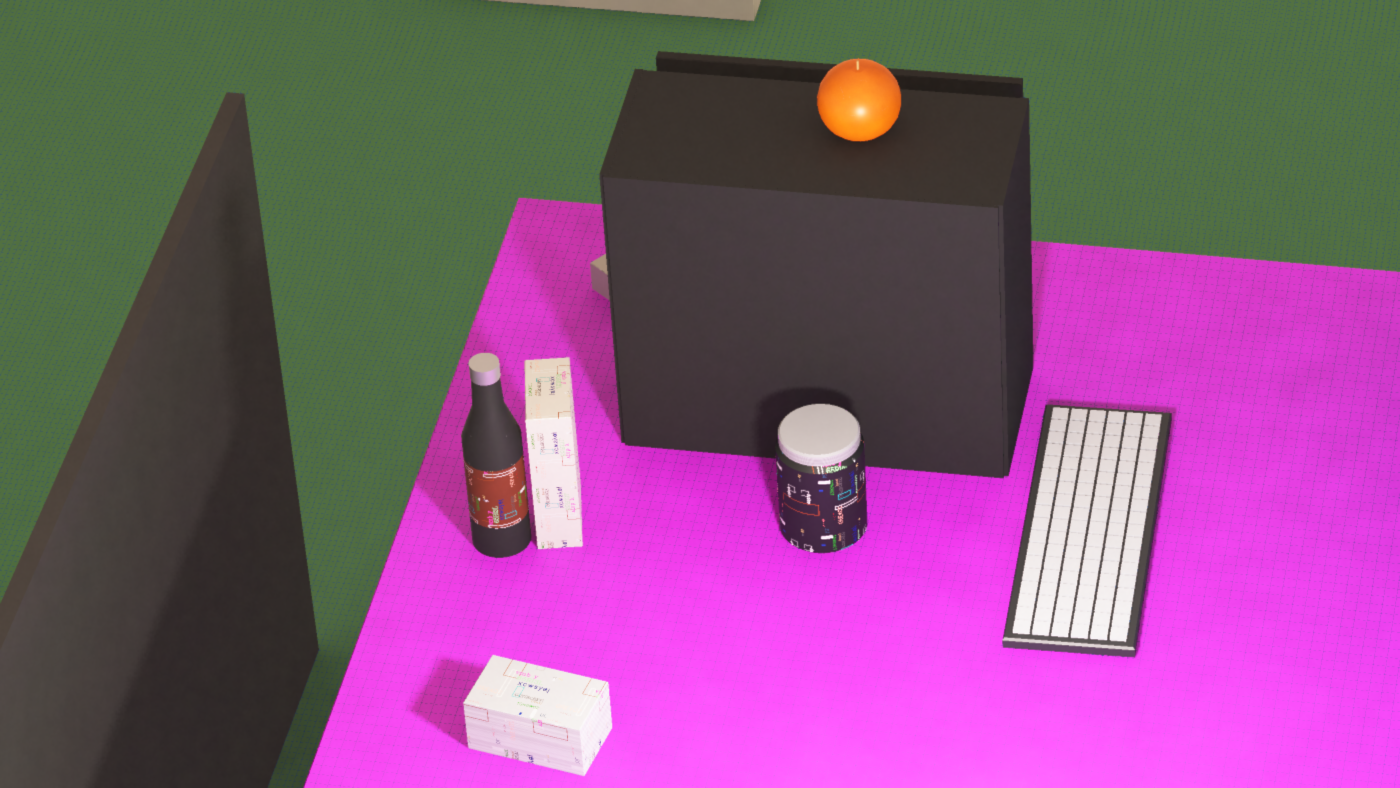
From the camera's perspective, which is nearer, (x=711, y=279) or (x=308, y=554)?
(x=711, y=279)

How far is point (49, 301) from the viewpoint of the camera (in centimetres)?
690.3

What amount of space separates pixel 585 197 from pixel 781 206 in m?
1.758

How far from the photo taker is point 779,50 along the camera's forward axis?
7234mm

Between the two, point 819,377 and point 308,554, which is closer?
point 819,377

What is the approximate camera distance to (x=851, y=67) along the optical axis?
5.278m

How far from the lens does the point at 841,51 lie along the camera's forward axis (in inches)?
284.46

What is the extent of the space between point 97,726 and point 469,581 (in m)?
0.442

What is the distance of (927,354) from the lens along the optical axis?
535.6cm

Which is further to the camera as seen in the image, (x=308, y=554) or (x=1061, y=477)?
(x=308, y=554)

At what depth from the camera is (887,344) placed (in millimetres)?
5358

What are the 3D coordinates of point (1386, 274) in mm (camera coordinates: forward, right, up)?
(5661, 724, 126)

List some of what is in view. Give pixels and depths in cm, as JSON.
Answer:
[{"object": "jar", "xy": [821, 479], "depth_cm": 530.0}, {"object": "bottle", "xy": [494, 466], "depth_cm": 531.3}]

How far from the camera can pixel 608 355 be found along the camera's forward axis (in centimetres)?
562.6

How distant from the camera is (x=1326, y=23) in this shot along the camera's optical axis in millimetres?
7216

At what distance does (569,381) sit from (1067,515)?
0.517 m

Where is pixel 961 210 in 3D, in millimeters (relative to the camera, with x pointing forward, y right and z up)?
(5229, 255, 179)

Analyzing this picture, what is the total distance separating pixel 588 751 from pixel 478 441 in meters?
0.354
